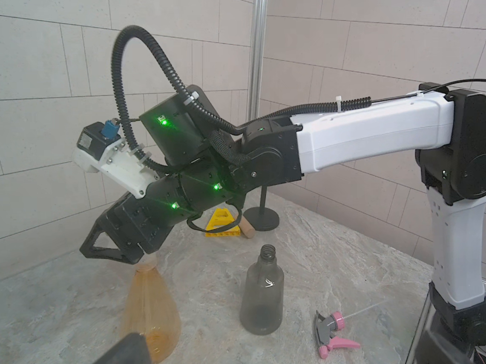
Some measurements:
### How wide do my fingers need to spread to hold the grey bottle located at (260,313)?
approx. 6.8 centimeters

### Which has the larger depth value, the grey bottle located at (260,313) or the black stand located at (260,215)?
the black stand

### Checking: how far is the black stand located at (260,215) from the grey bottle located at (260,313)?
approx. 36.3 centimeters

